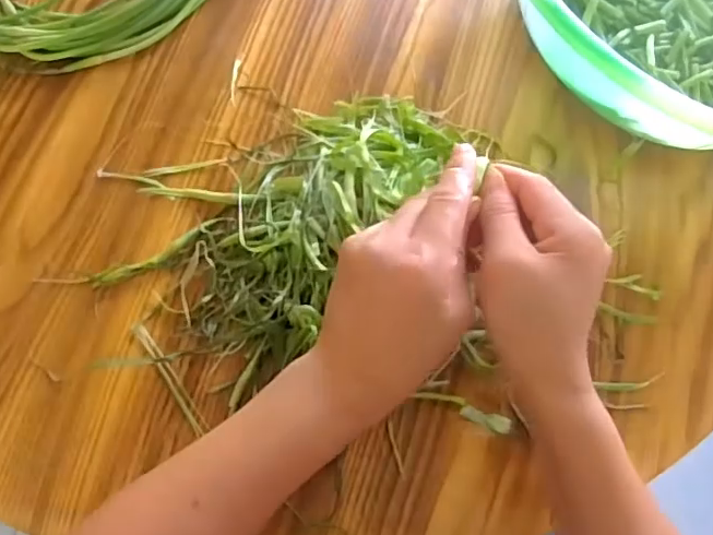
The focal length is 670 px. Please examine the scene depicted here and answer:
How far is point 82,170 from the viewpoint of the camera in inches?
16.29

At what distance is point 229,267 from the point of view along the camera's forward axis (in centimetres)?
38.2

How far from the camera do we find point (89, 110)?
42.8cm

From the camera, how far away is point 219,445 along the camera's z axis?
28.7 centimetres

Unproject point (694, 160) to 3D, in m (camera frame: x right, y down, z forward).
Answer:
(0.269, -0.088, 0.482)

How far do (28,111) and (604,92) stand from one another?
40.6cm

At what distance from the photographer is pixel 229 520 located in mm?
290

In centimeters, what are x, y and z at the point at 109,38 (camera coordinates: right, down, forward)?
(-17.7, -16.9, 44.4)

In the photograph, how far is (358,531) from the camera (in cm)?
35.1

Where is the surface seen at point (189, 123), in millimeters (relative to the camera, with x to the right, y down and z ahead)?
(-111, -98, 433)

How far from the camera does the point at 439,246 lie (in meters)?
0.290

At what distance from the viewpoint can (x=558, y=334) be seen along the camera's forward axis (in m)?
0.292

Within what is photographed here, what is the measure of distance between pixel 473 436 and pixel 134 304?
215mm

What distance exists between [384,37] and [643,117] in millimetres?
198

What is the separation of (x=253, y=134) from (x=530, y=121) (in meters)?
0.197

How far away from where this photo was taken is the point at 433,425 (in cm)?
37.8

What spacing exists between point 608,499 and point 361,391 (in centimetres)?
13.2
